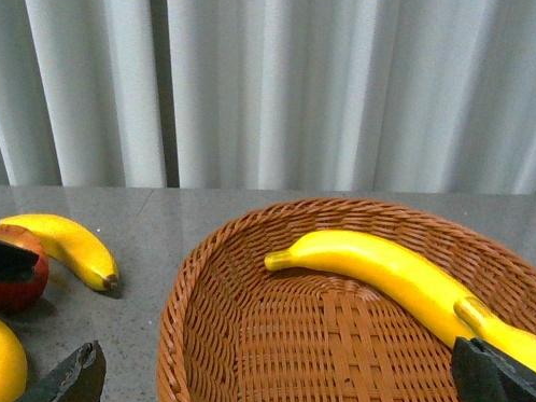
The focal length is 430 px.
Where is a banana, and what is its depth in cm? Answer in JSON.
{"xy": [68, 240], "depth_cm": 41.3}
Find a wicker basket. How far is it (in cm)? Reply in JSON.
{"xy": [307, 393], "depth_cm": 27.9}
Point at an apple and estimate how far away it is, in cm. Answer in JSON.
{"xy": [8, 297], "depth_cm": 35.0}
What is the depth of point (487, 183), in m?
0.626
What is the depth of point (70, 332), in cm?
34.7
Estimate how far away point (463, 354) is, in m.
0.097
